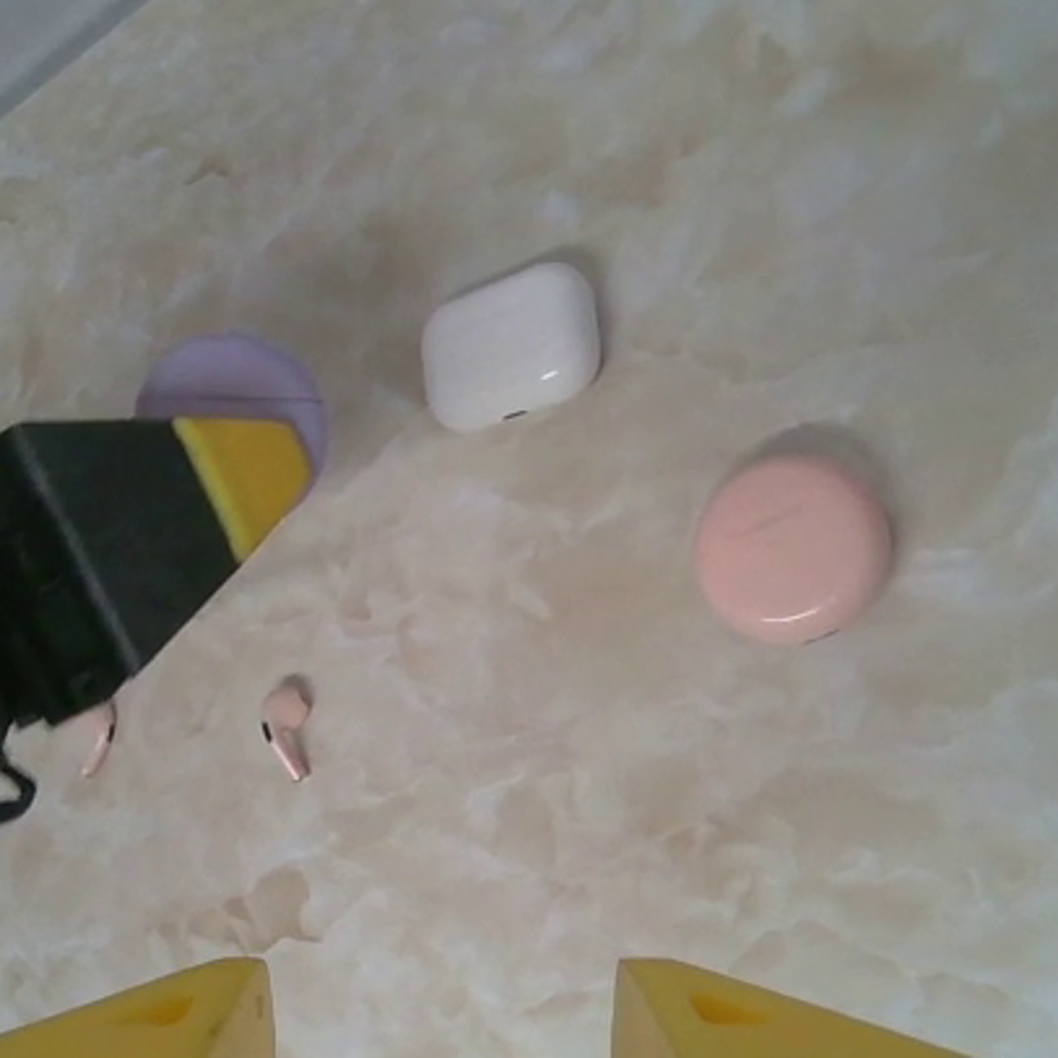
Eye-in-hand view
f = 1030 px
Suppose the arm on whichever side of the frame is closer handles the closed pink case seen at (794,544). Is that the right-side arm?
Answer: Yes.
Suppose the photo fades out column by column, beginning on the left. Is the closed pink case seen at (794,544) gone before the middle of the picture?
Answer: No.
